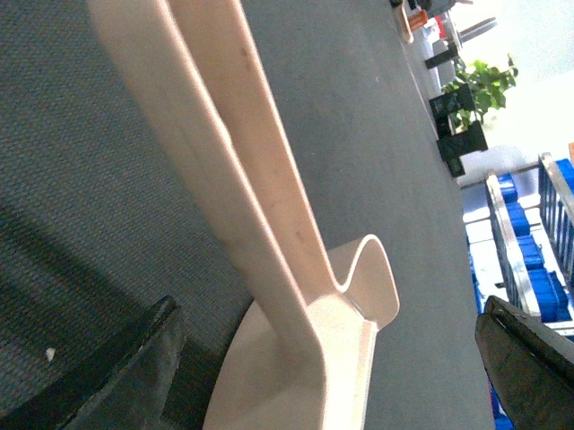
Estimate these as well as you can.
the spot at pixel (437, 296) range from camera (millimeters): 624
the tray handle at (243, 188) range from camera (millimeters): 78
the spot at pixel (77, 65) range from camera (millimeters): 149
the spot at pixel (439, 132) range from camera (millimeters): 1223
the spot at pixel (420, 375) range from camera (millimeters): 434
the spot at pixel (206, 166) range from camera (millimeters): 74
